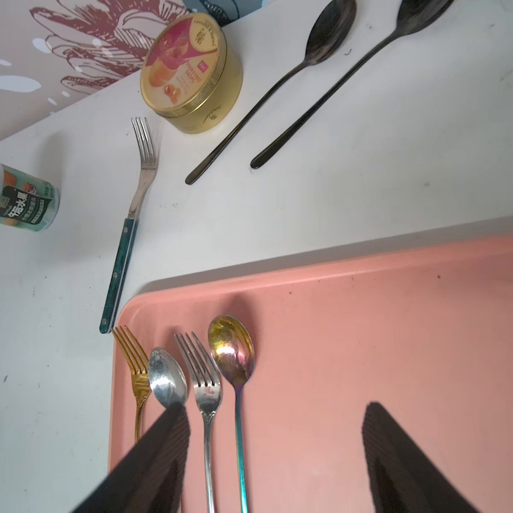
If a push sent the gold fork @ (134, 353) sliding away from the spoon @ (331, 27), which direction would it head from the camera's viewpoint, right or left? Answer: left
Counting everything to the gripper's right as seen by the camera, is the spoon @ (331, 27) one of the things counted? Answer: yes
